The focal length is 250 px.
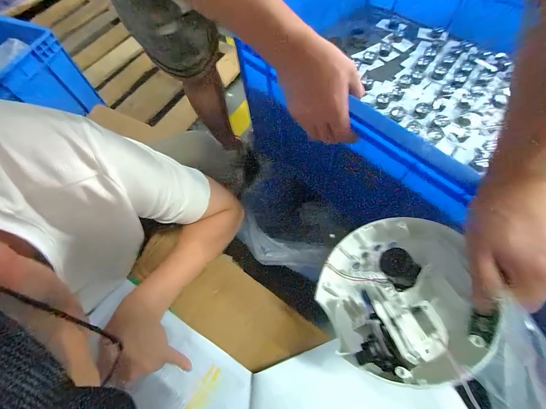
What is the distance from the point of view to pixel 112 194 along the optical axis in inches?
11.34

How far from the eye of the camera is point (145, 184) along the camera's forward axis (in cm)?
31.8

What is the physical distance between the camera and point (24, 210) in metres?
0.25

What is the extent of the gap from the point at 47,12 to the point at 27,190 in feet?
6.01

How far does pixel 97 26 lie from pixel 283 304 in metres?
1.74

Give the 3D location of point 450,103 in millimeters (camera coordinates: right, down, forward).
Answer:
(278, -159, 397)

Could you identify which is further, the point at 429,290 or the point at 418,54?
the point at 418,54

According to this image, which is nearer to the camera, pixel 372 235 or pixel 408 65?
pixel 372 235

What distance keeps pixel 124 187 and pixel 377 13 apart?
629 mm

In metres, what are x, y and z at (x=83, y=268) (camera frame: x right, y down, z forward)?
(-0.271, 0.092, 0.362)

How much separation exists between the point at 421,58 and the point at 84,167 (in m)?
0.55

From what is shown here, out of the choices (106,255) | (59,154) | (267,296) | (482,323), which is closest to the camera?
(482,323)

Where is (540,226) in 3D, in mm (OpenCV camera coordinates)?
(206, 17, 195)

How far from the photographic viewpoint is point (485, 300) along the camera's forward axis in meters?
0.22

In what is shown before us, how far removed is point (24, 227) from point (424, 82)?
0.59 meters

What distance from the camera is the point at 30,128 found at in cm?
24.5

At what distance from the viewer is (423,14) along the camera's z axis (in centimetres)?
52.4

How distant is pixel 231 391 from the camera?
0.38 metres

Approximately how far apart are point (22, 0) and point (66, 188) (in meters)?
1.81

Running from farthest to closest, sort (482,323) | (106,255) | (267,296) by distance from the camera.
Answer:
(267,296) → (106,255) → (482,323)

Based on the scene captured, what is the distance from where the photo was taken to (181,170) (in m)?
0.38

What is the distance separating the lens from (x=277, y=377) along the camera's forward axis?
1.242 ft

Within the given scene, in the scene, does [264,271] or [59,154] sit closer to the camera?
[59,154]
